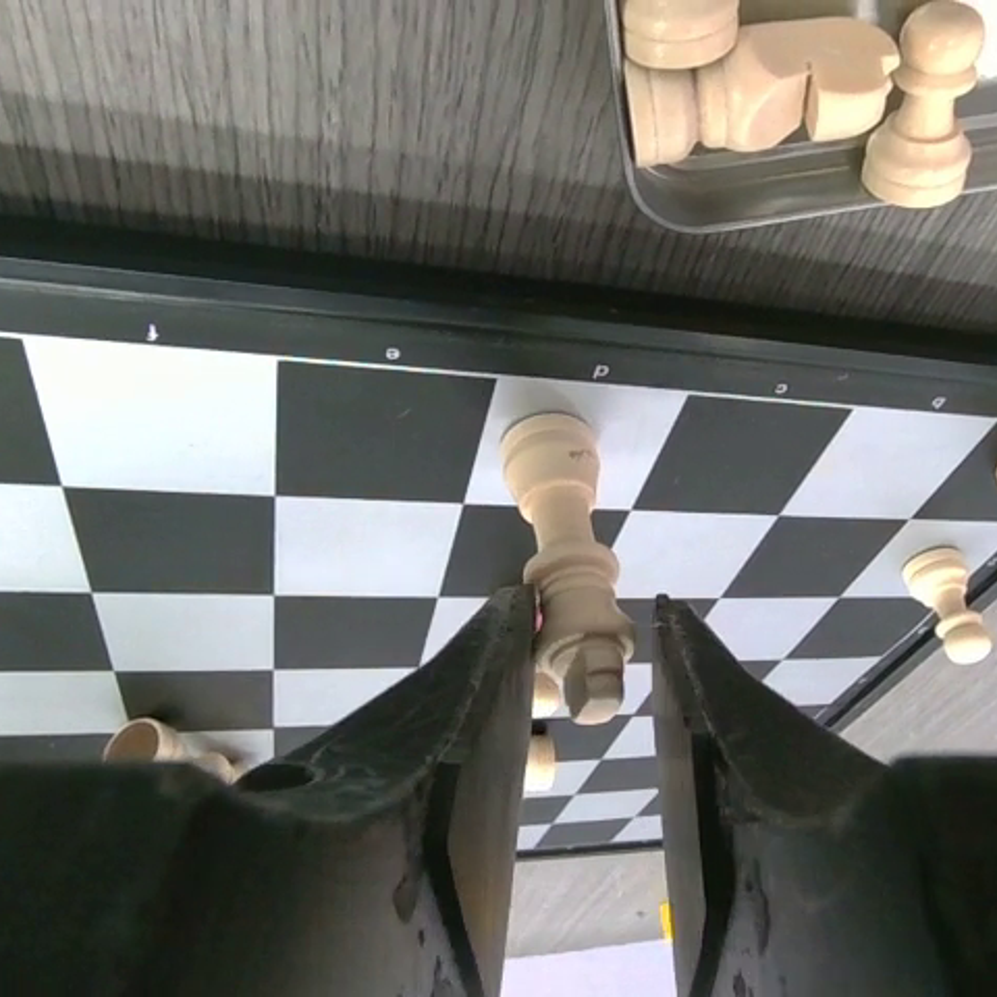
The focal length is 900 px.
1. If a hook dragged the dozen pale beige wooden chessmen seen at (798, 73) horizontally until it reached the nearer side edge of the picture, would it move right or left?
right
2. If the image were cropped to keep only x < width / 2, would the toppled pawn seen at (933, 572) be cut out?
yes
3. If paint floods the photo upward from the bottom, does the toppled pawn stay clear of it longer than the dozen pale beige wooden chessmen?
no
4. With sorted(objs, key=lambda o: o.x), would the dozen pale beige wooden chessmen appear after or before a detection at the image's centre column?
after
